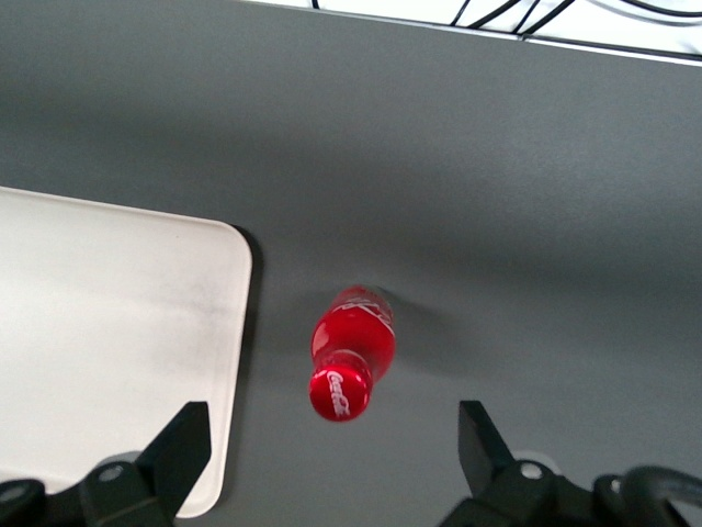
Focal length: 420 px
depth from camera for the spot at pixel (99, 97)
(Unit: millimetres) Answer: 360 mm
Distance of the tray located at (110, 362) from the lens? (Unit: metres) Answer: 0.376 m
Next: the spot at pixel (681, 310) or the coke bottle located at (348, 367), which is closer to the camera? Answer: the coke bottle located at (348, 367)
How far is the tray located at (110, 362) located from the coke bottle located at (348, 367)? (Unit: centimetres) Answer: 29.3 cm
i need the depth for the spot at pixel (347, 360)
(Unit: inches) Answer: 7.4 in
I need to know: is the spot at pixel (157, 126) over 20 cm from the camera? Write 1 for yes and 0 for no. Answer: 1
